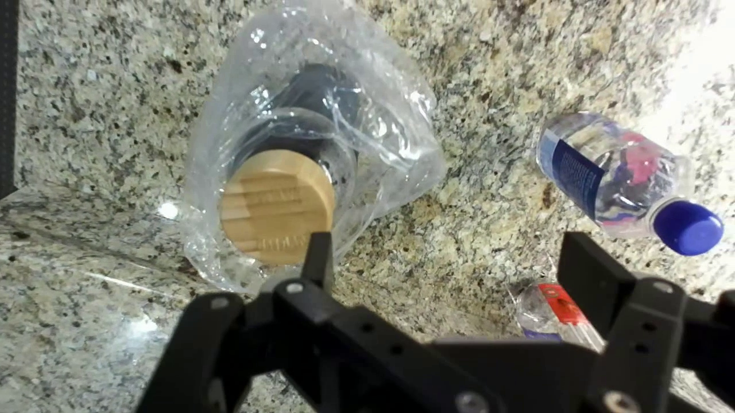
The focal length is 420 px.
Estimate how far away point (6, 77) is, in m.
0.366
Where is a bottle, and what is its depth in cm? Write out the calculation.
Position in the image: (623, 178)
Endpoints: (607, 232), (652, 142)
Apparent size = √((652 - 607)² + (232 - 142)²) = 101 px
True size ≈ 7.2 cm
Depth = focal length · true size / apparent size = 420 · 7.2 / 101 = 29.9 cm
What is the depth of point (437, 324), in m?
0.455
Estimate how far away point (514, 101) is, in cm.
38.9
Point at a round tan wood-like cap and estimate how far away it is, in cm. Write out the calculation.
Position in the image: (277, 207)
Endpoints: (240, 249), (316, 163)
Apparent size = √((316 - 240)² + (249 - 163)²) = 115 px
True size ≈ 5.2 cm
Depth = focal length · true size / apparent size = 420 · 5.2 / 115 = 19.0 cm
